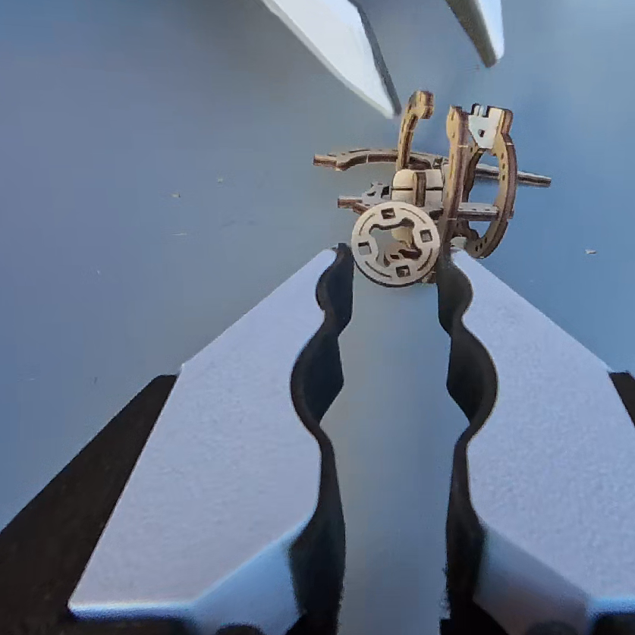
how much farther the small round wooden disc near (x=395, y=246) is than the spot at pixel (x=275, y=330): 49 millimeters
deeper object, the spot at pixel (x=14, y=216) vs the spot at pixel (x=376, y=155): the spot at pixel (x=14, y=216)
the spot at pixel (x=551, y=378) camera distance: 90 millimeters
est. distance the spot at pixel (x=376, y=155) to the spot at pixel (x=609, y=580): 159 millimeters
less depth (the spot at pixel (x=609, y=580) vs the spot at pixel (x=76, y=318)): the spot at pixel (x=609, y=580)
the small round wooden disc near (x=395, y=246) to the spot at pixel (x=275, y=330) straight line: 60 millimeters
the spot at pixel (x=93, y=315) distance from viewpoint: 213 millimeters
